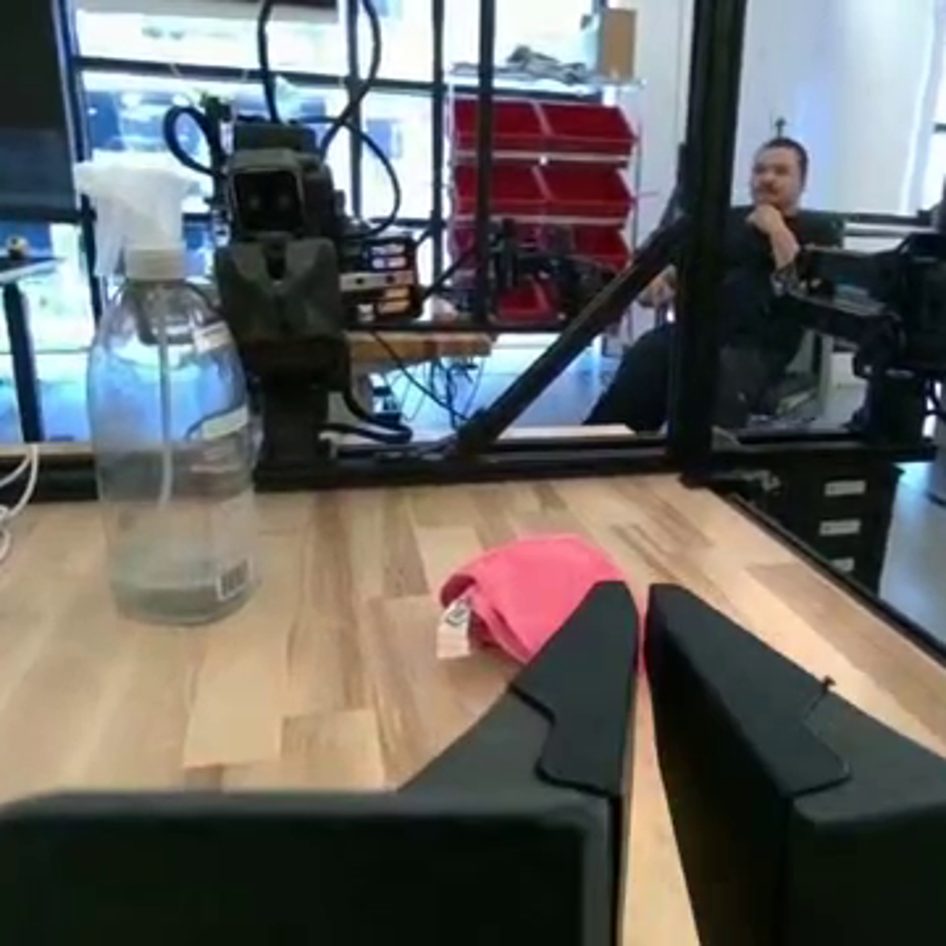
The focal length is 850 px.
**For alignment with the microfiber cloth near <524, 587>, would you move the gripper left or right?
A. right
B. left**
B

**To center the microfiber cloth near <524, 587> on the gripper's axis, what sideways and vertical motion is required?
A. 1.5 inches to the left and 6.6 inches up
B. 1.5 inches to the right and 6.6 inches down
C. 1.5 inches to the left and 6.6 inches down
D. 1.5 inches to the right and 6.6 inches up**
C

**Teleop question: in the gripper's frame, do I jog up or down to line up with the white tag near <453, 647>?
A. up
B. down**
B

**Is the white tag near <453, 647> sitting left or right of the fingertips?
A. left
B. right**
A

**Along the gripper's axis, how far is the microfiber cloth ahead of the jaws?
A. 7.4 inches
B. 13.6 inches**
B

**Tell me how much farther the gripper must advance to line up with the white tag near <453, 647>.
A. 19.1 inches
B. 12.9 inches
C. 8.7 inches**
B

